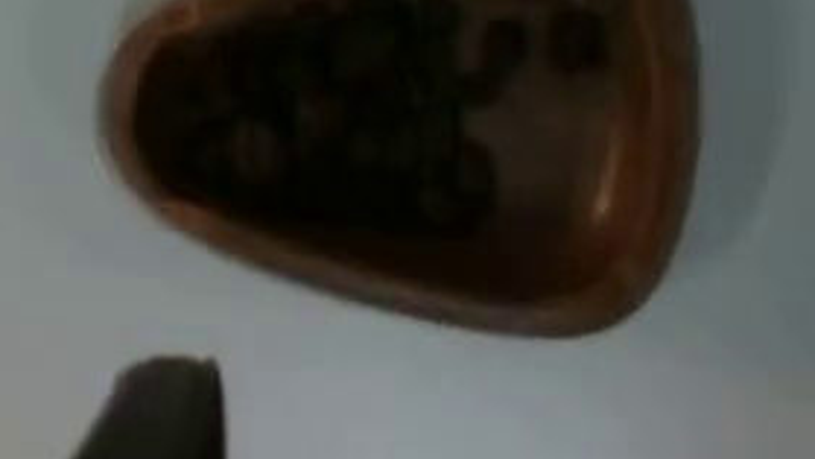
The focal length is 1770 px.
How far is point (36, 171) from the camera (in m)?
0.311
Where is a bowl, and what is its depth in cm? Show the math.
Location: (278, 103)
Endpoints: (103, 95), (696, 95)
Apparent size = 696 - 103 = 593 px
True size ≈ 9.7 cm
Distance = focal length · true size / apparent size = 1770 · 9.7 / 593 = 29.0 cm
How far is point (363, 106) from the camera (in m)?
0.299
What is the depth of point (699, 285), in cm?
30.2
